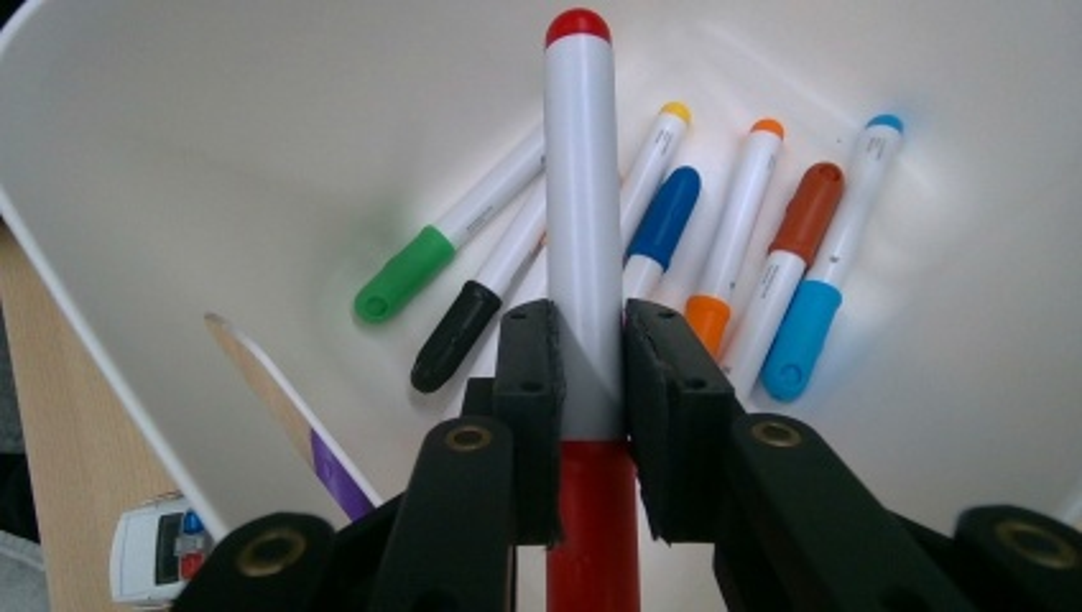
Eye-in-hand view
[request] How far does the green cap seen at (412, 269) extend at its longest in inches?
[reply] The span of the green cap seen at (412, 269) along its longest direction is 1.8 in.
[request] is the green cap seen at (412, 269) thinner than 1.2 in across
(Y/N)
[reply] Y
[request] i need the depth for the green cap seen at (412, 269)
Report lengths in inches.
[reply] The green cap seen at (412, 269) has a depth from the camera of 8.9 in.
